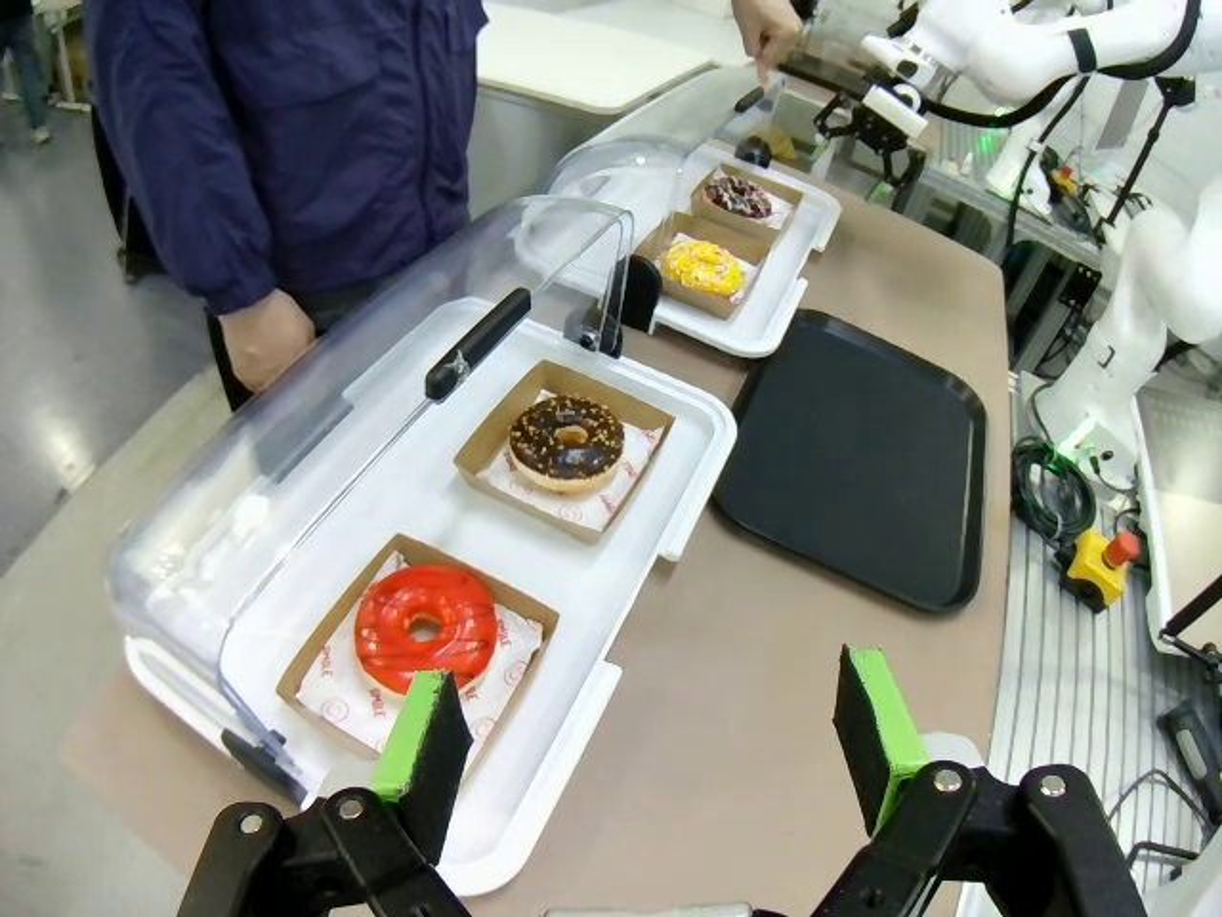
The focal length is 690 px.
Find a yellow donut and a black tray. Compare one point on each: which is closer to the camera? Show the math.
Yellow donut: pixel (701, 266), depth ~ 74.0 cm
Black tray: pixel (854, 469), depth ~ 62.3 cm
Depths: 62.3 < 74.0
Answer: black tray
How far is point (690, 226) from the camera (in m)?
0.84
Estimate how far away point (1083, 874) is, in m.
0.07
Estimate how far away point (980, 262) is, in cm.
96.6
